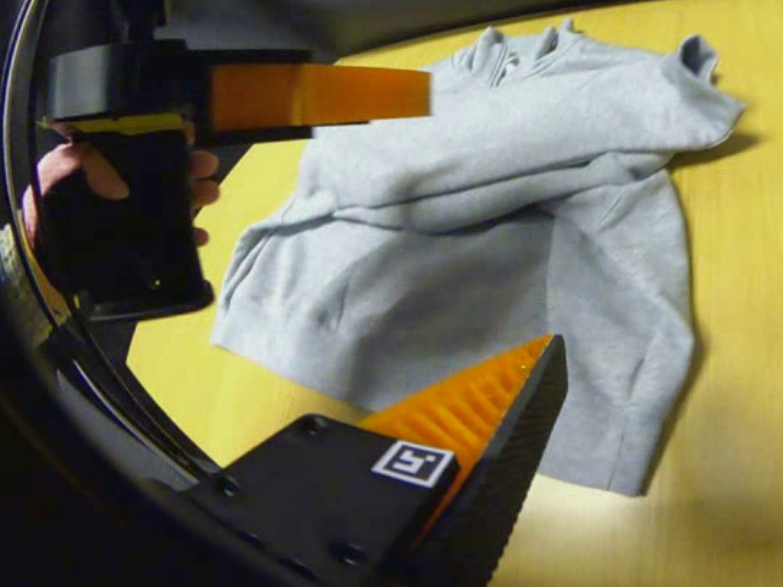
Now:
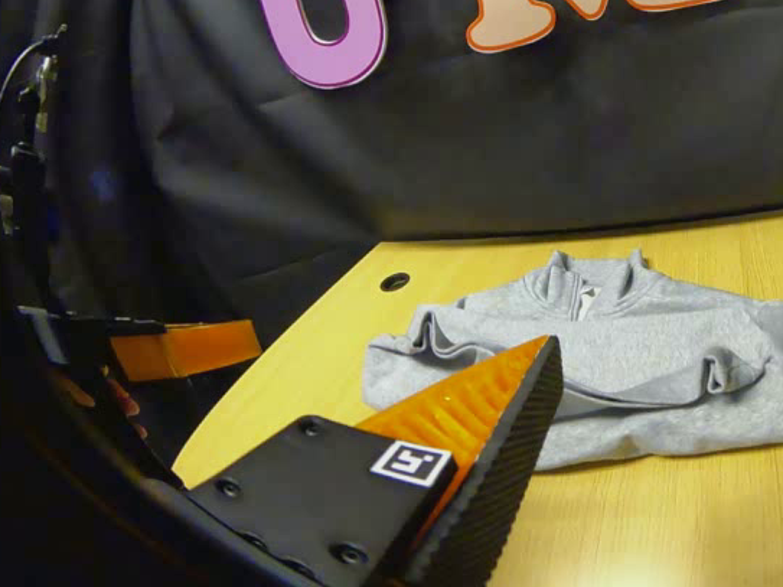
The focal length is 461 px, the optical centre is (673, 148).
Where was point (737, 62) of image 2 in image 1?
out of view
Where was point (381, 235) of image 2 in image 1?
[333, 47]
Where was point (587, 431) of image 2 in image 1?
[470, 176]
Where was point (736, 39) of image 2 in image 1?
out of view
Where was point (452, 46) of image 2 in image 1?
out of view
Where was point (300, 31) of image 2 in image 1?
out of view
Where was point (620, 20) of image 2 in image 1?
out of view
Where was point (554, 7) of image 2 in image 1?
out of view
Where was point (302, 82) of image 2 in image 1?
out of view
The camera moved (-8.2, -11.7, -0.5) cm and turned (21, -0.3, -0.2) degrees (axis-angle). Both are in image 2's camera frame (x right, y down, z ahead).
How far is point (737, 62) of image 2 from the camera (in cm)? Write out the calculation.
Same point in image 1: out of view, so can't triangulate
Depth by eye ~ 58.2 cm
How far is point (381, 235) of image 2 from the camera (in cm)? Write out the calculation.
Same point in image 1: (333, 47)
Lens distortion: too large to triangulate
Depth by eye ~ 68.1 cm
